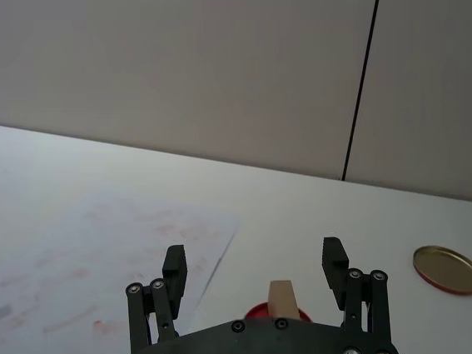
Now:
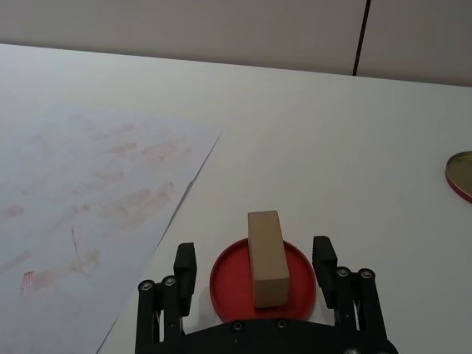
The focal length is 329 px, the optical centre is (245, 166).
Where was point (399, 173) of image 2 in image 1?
[378, 260]
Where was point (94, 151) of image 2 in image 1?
[141, 229]
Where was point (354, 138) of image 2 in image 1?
[344, 231]
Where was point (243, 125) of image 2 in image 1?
[258, 216]
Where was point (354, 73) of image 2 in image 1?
[343, 178]
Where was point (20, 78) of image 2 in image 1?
[74, 165]
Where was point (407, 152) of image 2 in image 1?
[384, 244]
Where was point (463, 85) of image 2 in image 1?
[426, 194]
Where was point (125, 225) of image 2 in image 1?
hidden
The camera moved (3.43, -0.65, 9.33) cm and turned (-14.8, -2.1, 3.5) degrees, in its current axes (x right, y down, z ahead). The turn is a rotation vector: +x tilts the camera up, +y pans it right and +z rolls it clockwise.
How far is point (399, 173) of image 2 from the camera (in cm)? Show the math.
Same point in image 1: (378, 260)
Lens distortion: small
Corrected for the turn = (378, 260) rotated by (14.8, 2.1, -3.5) degrees = (390, 165)
Parallax in x = 390 - 399 = -9 px, too small to triangulate
Estimated depth: about 27.4 cm
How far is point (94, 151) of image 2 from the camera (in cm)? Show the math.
Same point in image 1: (141, 229)
Lens distortion: small
Corrected for the turn = (141, 229) rotated by (14.8, 2.1, -3.5) degrees = (157, 149)
Parallax in x = 157 - 94 = 63 px
Pixels from centre = 157 - 245 = -88 px
Depth = (focal length * move right - pixels from centre * move ahead) / parallax = (329 * 3.43 - (-88) * 9.33) / 63 = (1128.47 - (-821.04)) / 63 = 1949.51 / 63 = 30.9 cm
